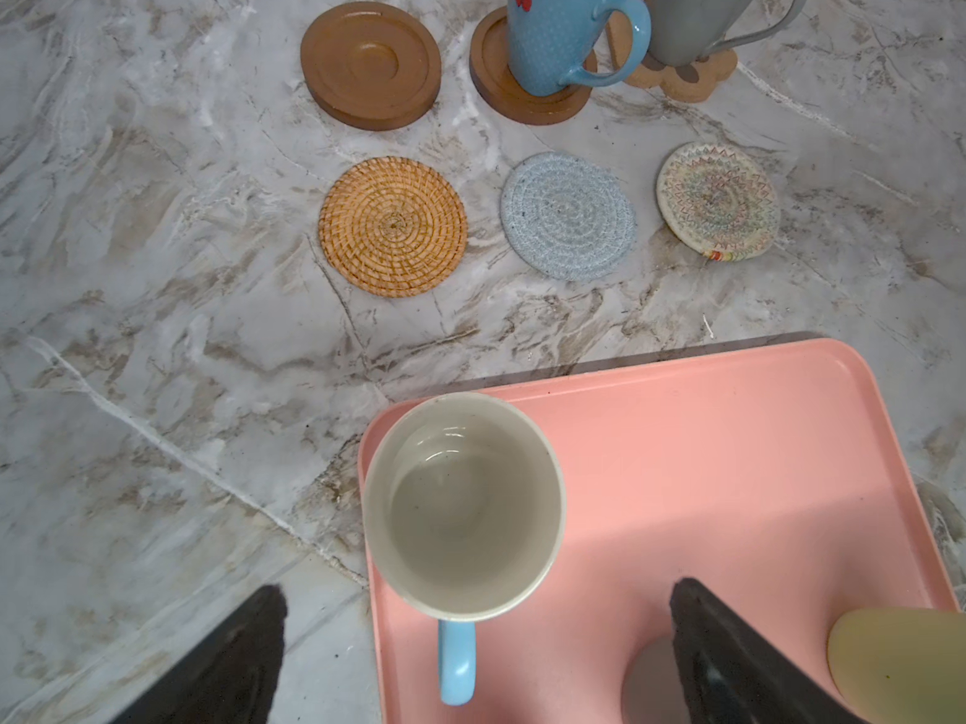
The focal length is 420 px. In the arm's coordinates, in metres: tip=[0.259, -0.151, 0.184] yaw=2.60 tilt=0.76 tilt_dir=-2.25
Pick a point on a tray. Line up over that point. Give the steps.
Tray: at (724, 463)
Where the gripper would land: (433, 545)
Gap right in the image ≈ 0.205 m
Gap up in the image ≈ 0.047 m
Image right, in the arm's axes = (cos(yaw), sin(yaw)) = (cos(2.60), sin(2.60)) = (-0.857, 0.516)
Image up, in the arm's axes = (-sin(yaw), cos(yaw)) = (-0.516, -0.857)
Move = gap right · image right + gap up · image up = 0.205 · (-0.857, 0.516) + 0.047 · (-0.516, -0.857) = (-0.200, 0.066) m
Target = tip + move = (0.259, -0.151) + (-0.200, 0.066) = (0.059, -0.085) m
Length of the move = √((-0.200)² + 0.066²) = 0.211 m
Lined up before the move (within 0.02 m)? 0.211 ≥ 0.02, so no
